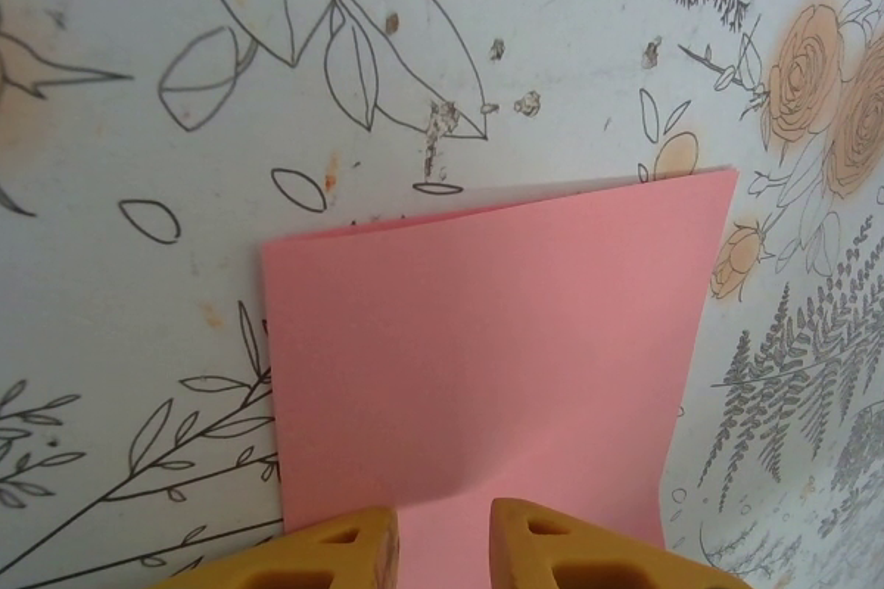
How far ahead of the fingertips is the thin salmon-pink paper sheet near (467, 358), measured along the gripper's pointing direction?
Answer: 7 millimetres
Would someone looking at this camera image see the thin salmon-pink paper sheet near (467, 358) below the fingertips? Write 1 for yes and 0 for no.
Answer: 0
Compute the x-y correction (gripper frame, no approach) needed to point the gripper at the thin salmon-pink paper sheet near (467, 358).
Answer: 4 millimetres to the right, 28 millimetres up
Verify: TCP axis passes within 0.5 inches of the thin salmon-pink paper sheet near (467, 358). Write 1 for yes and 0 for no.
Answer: 0
